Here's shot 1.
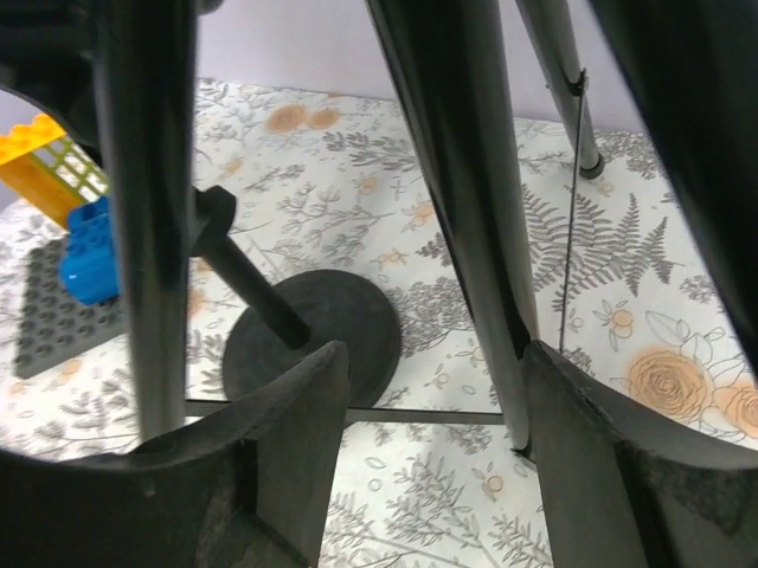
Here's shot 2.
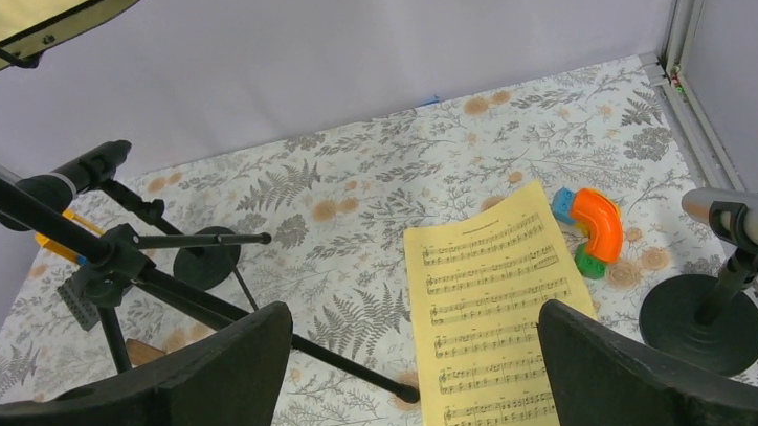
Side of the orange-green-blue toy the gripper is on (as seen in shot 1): right
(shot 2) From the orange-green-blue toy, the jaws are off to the left as seen in the photo.
